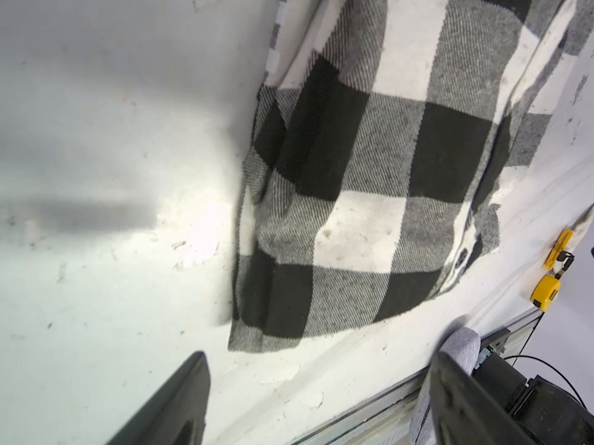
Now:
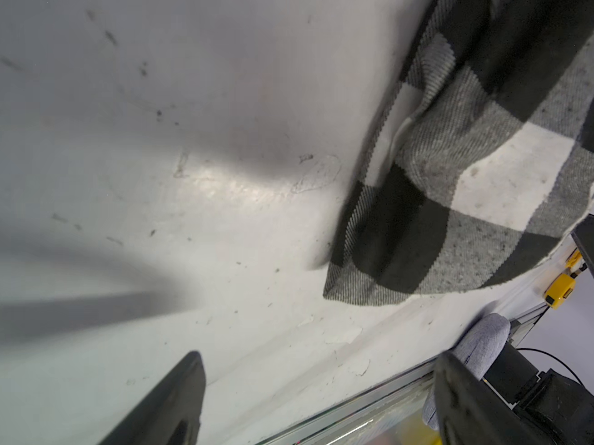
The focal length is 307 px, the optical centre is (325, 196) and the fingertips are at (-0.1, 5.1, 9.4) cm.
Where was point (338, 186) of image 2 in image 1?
[221, 258]
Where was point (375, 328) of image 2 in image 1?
[315, 363]
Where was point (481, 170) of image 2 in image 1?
[333, 230]
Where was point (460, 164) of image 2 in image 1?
[307, 231]
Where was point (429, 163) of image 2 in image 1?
[278, 235]
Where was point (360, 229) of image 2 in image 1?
[245, 290]
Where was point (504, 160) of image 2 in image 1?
[350, 220]
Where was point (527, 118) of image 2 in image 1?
[336, 196]
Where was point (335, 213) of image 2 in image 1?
[226, 278]
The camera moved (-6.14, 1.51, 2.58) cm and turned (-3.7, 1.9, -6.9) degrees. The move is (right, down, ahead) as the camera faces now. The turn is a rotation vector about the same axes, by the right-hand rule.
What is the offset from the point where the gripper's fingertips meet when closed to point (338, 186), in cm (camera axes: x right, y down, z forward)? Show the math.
In image 1: (221, 258)
Lens distortion: small
Corrected for the turn = (221, 258) rotated by (3.7, -1.9, 6.9) degrees = (205, 225)
Parallax in x = 205 − 338 = -133 px
Pixels from centre = 205 − 325 = -120 px
Depth = (focal length × move right − pixels from centre × move ahead) / parallax = (307 × (-6.14) − (-120) × 2.58) / (-133) = (-1884.98 − (-309.6)) / (-133) = -1575.38 / (-133) = 11.8 cm
Right of the camera = (x − centre x) × depth / focal length = (338 − 325) × 11.8 / 307 = 0.5 cm
Down from the camera = (y − centre y) × depth / focal length = (186 − 196) × 11.8 / 307 = -0.4 cm
Offset = (right, down, depth) − fingertips = (0.5, -0.4, 11.8) − (-0.1, 5.1, 9.4) = (0.6, -5.5, 2.4) cm
If I closed now, would that point be between the fingertips? no
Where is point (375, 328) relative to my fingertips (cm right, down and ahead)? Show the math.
In image 1: (315, 363)
Lens distortion: small
Corrected for the turn = (315, 363) rotated by (3.7, -1.9, 6.9) degrees = (287, 336)
Parallax in x = 287 − 375 = -88 px
Pixels from centre = 287 − 325 = -38 px
Depth = (focal length × move right − pixels from centre × move ahead) / parallax = (307 × (-6.14) − (-38) × 2.58) / (-88) = (-1884.98 − (-98.04)) / (-88) = -1786.94 / (-88) = 20.3 cm
Right of the camera ≈ 3.3 cm
Down from the camera ≈ 8.2 cm
Offset = (right, down, depth) − fingertips = (3.3, 8.2, 20.3) − (-0.1, 5.1, 9.4) = (3.4, 3.1, 10.9) cm
If I closed now, would that point be between the fingertips? no
